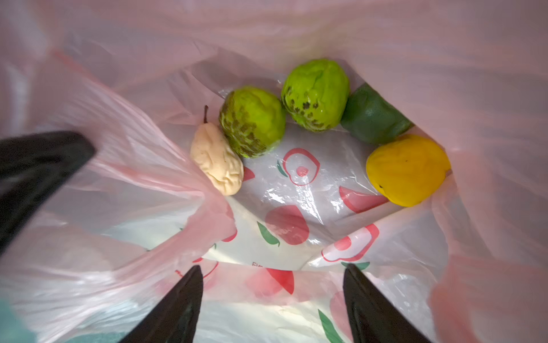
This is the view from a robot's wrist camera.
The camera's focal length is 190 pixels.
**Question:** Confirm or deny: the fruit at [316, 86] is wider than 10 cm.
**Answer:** No.

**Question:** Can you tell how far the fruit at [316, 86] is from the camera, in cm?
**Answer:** Its depth is about 19.4 cm.

